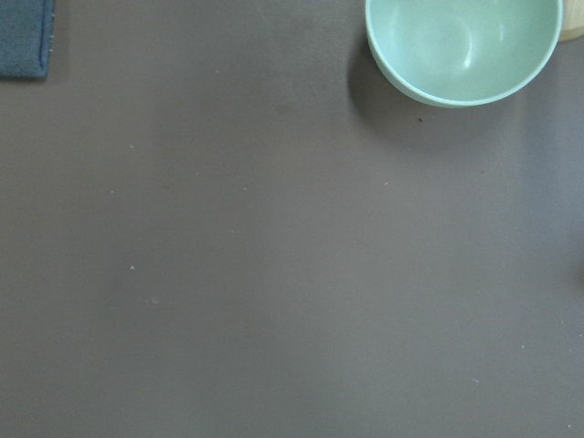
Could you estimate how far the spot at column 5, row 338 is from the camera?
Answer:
roughly 13.5 in
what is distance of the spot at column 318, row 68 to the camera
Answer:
roughly 13.5 in
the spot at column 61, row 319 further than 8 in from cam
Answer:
yes
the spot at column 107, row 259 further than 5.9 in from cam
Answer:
yes
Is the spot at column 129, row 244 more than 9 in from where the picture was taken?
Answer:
yes
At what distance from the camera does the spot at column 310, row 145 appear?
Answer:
roughly 13.5 in
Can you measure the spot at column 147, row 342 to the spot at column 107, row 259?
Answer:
roughly 2.9 in
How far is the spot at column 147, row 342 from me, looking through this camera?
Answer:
roughly 13.4 in
